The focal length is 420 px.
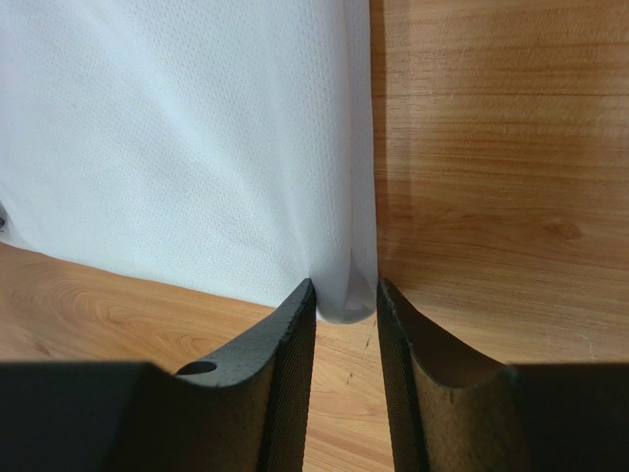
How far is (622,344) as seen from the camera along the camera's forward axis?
0.117 meters

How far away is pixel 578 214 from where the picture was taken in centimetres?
10.6

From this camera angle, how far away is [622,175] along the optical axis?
96 millimetres

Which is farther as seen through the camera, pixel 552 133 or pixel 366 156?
pixel 366 156

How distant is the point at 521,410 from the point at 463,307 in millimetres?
113

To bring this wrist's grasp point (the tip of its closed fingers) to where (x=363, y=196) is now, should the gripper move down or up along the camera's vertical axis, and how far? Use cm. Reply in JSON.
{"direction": "up", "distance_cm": 2.9}

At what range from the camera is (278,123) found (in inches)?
4.88

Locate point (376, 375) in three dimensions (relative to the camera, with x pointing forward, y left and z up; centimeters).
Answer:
(17.5, -2.6, -5.8)

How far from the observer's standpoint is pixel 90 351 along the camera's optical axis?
303 millimetres

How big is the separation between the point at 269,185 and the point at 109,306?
0.168 meters

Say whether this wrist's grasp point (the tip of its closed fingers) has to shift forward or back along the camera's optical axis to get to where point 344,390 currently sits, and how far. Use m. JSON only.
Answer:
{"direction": "forward", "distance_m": 0.041}

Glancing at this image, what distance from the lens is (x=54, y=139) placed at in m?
0.177

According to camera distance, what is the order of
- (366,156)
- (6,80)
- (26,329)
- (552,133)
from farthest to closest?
1. (26,329)
2. (6,80)
3. (366,156)
4. (552,133)

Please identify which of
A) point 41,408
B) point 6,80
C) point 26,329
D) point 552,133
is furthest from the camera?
point 26,329

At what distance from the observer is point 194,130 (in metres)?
0.141

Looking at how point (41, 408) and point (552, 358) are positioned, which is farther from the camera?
point (552, 358)

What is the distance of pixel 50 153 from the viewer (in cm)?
18.3

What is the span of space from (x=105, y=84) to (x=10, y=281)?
22.1cm

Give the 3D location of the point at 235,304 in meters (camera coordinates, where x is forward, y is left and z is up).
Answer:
(0.197, 0.035, -0.031)

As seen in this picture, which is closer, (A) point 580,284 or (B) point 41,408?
(B) point 41,408

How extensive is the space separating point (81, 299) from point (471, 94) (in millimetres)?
255

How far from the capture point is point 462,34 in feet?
0.325

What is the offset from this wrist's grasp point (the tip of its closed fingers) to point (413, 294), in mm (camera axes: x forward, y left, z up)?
(-4, -23, -4)

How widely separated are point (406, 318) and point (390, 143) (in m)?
0.051

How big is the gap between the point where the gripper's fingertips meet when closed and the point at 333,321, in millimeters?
19

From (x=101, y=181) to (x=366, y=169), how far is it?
11.4 cm

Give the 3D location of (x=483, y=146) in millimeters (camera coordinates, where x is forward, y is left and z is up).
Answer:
(110, -46, 24)
